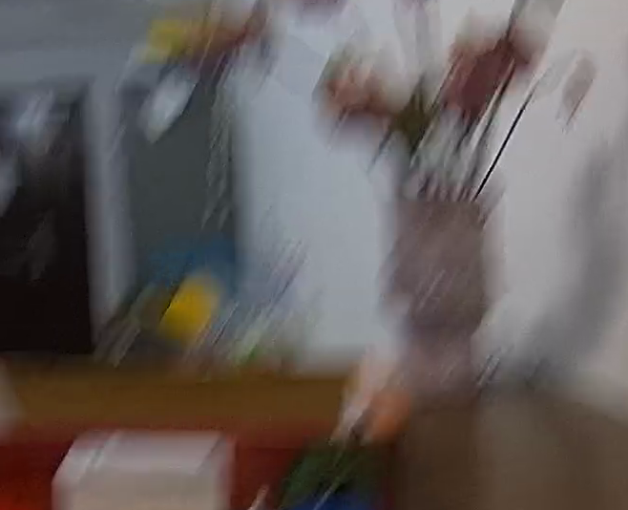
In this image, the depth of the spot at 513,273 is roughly 1045mm.
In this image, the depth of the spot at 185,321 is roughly 2901mm.
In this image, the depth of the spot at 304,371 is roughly 597mm.
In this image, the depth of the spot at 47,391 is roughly 584mm.
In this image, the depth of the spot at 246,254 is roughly 3311mm.
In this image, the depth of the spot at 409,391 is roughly 805mm.
